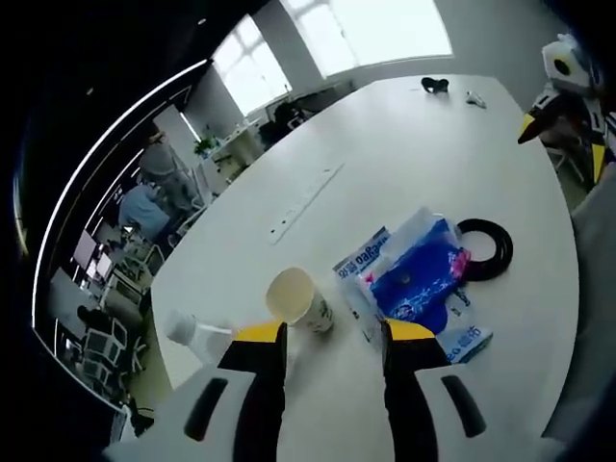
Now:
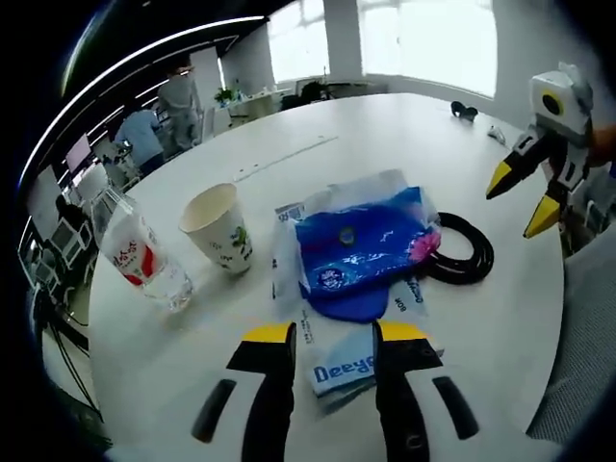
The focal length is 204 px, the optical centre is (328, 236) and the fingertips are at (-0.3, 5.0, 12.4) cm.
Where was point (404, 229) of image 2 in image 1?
[443, 255]
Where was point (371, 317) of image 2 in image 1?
[439, 328]
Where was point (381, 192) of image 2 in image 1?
[418, 230]
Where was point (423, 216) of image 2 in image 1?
[453, 239]
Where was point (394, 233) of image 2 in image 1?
[436, 261]
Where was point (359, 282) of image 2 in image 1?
[425, 307]
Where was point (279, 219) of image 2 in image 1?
[340, 276]
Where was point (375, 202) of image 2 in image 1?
[417, 244]
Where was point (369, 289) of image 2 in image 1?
[431, 309]
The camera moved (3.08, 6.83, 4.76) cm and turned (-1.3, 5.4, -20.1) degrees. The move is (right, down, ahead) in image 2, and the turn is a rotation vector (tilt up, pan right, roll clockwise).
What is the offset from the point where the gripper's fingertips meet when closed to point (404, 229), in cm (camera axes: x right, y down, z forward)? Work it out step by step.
Match in image 1: (443, 255)
Lens distortion: too large to triangulate
Depth by eye ≈ 18.7 cm
Right of the camera ≈ 7.4 cm
Down from the camera ≈ -0.7 cm
From the fingertips = (right, down, depth) - fingertips = (7.4, -0.7, 18.7) - (-0.3, 5.0, 12.4) = (7.7, -5.7, 6.3) cm
If I closed now, would that point be between the fingertips? no
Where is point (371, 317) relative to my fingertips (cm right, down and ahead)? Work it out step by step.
Match in image 1: (439, 328)
Lens distortion: too large to triangulate
Depth by eye ≈ 15.6 cm
Right of the camera ≈ 3.5 cm
Down from the camera ≈ 6.6 cm
From the fingertips = (right, down, depth) - fingertips = (3.5, 6.6, 15.6) - (-0.3, 5.0, 12.4) = (3.8, 1.6, 3.2) cm
If I closed now, would that point be between the fingertips? no
